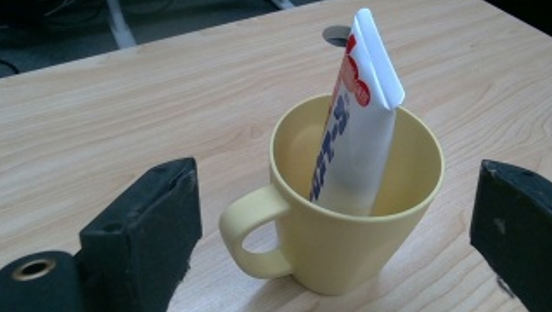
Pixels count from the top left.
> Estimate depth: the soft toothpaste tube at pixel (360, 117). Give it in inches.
5.4 in.
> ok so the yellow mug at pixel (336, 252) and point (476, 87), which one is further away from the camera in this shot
Point (476, 87).
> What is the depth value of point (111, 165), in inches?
11.9 in.
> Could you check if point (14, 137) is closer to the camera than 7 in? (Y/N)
N.
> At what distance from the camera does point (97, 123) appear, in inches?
13.1 in.
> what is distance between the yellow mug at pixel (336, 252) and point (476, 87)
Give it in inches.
11.9 in.
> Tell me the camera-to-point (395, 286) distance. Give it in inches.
9.5 in.
